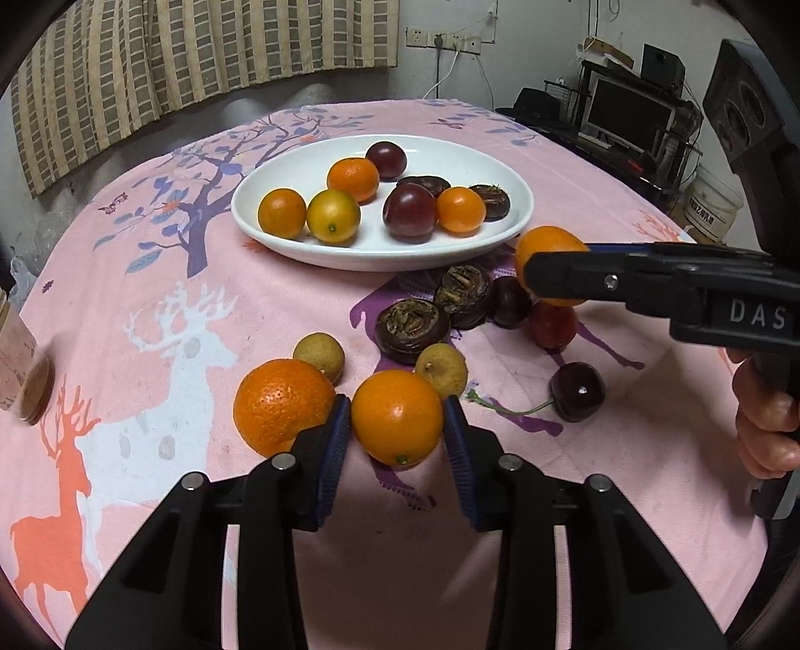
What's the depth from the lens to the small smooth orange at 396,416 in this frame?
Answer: About 0.105 meters
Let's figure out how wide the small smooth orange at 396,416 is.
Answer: About 0.036 meters
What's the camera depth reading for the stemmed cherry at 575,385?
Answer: About 0.127 meters
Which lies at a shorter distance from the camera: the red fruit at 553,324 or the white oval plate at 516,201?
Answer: The red fruit
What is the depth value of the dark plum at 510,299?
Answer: About 0.161 meters
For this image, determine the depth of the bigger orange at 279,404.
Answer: About 0.104 meters
